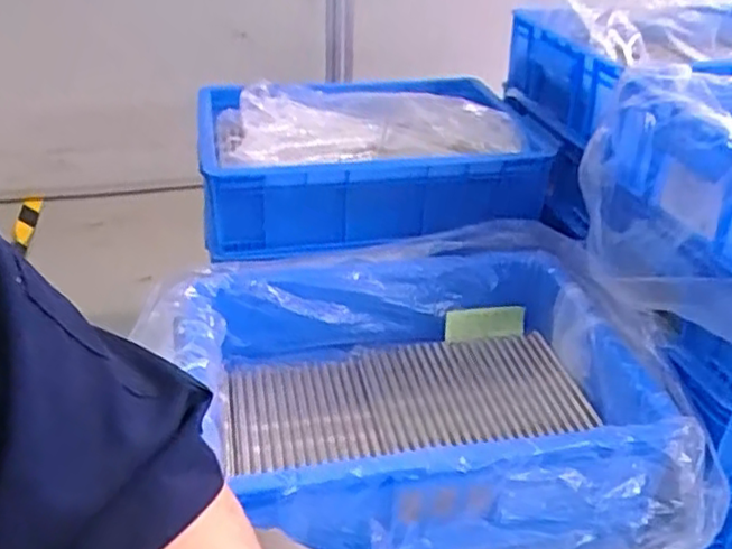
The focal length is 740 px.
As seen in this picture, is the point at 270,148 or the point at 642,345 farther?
the point at 270,148

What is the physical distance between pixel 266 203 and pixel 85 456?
563 millimetres

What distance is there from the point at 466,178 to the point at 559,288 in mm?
164

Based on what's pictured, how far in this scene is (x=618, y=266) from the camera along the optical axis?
0.734 metres

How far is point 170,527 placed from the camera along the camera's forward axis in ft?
0.972

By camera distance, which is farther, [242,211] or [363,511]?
[242,211]

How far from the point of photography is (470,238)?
85.2cm

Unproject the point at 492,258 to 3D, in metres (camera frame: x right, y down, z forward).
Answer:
(0.147, -0.019, 0.859)

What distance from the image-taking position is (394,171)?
83.5cm

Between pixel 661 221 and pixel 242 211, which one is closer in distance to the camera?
pixel 661 221

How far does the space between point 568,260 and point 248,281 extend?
1.184 feet

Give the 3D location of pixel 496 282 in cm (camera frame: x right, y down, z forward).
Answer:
(14.8, 1.0, 84.0)

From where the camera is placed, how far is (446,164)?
83.7 centimetres

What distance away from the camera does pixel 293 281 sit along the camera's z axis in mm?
794

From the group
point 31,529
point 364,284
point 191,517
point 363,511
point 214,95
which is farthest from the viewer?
point 214,95

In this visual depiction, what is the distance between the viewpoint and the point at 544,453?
591mm

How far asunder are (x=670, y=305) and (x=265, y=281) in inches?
15.51

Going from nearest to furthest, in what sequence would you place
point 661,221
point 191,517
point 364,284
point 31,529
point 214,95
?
point 31,529
point 191,517
point 661,221
point 364,284
point 214,95

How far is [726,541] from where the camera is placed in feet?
2.437

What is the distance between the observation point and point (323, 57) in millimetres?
1670

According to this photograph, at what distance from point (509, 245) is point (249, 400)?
349 mm

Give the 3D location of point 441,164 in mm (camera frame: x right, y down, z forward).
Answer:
(85, -125, 838)

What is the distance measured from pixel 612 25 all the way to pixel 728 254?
1.202ft
